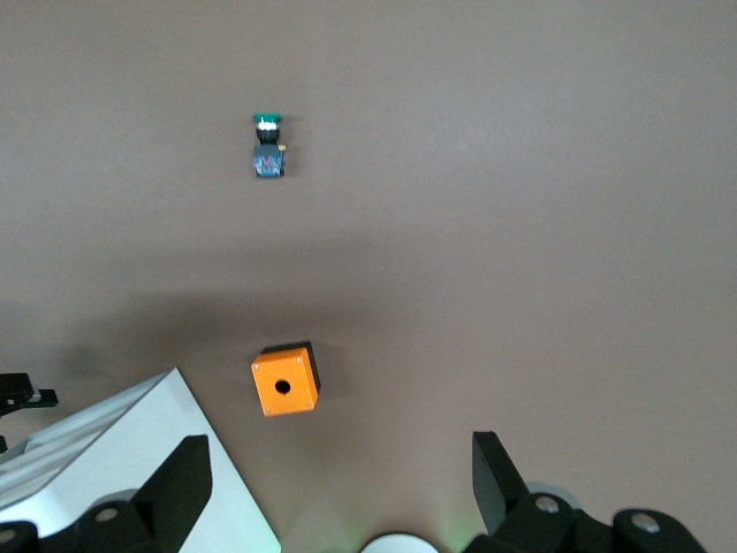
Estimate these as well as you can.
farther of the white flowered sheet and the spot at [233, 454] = not in view
